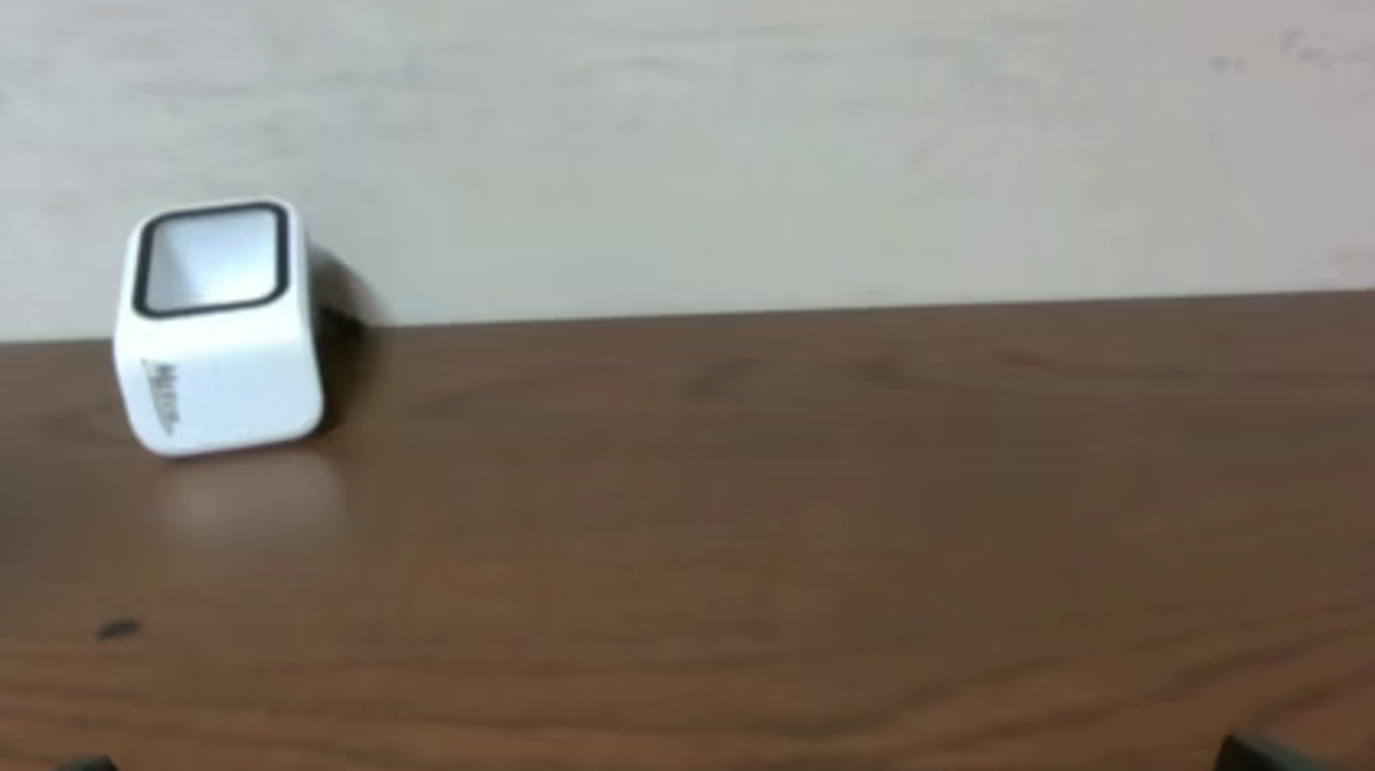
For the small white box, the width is 8.5 cm.
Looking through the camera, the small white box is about 47.1 cm away.
